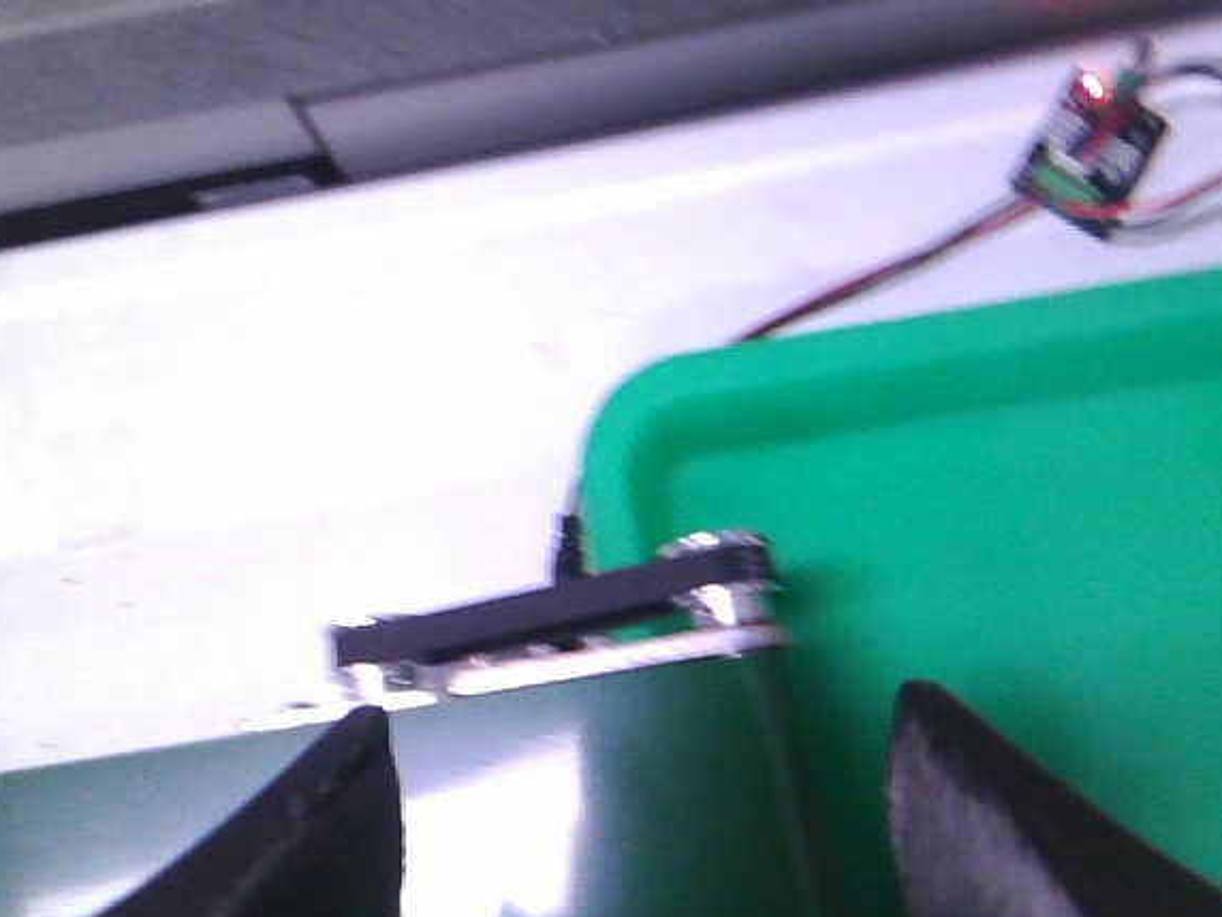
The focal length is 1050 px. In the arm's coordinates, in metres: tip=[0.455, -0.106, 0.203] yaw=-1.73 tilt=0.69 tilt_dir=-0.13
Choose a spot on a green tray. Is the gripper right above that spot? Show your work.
Green tray: pixel (1045, 507)
Spot straight below the gripper: (671, 814)
Offset right in the picture ≈ 0.110 m
Offset up in the picture ≈ 0.085 m
Picture right, in the arm's axes = (cos(yaw), sin(yaw)) = (cos(-1.73), sin(-1.73)) = (-0.159, -0.987)
Picture up, in the arm's axes = (-sin(yaw), cos(yaw)) = (0.987, -0.159)
Move = offset right × picture right + offset up × picture up = 0.110 × (-0.159, -0.987) + 0.085 × (0.987, -0.159) = (0.066, -0.122) m
Goal = tip + move = (0.455, -0.106) + (0.066, -0.122) = (0.521, -0.228) m
Length of the move = √(0.066² + (-0.122)²) = 0.139 m
Lined up (within 0.02 m)? 0.139 ≥ 0.02, so no
